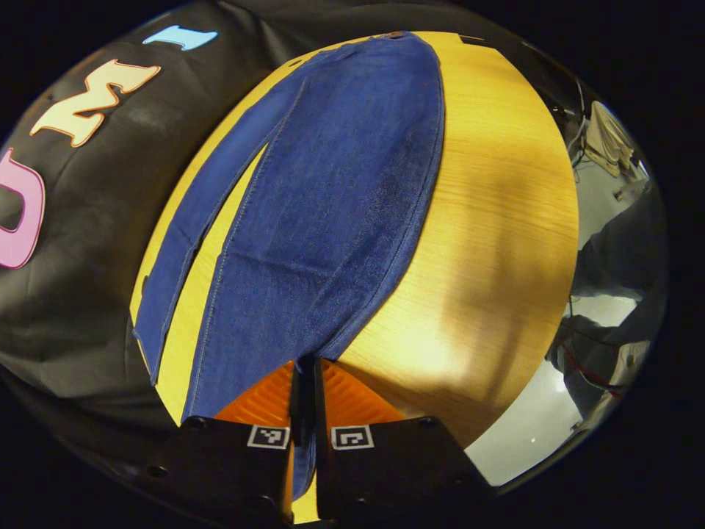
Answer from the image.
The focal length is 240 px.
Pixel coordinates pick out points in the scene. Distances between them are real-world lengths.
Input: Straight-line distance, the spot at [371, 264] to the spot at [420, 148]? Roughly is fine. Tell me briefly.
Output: Best guess: 10 centimetres.
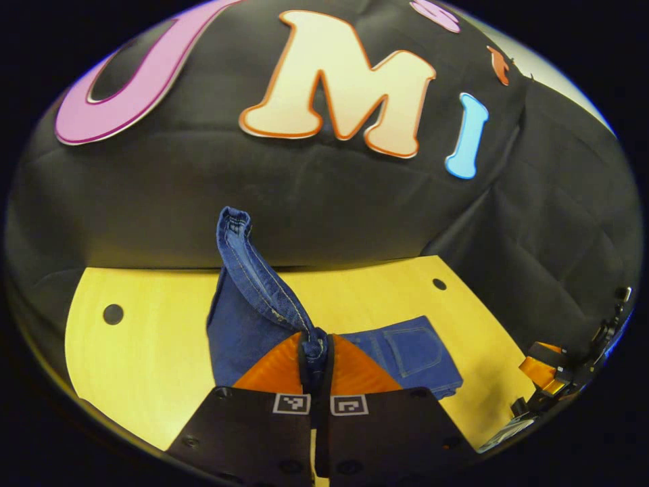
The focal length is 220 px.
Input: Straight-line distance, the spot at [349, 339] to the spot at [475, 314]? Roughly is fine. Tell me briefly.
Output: Best guess: 48 centimetres.
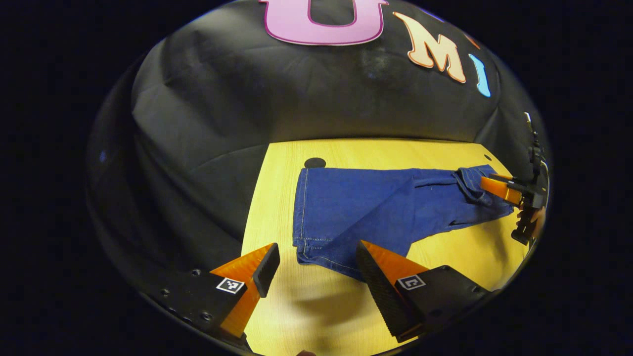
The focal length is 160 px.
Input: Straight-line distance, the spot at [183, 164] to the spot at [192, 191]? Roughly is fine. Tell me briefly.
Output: Best guess: 12 centimetres.
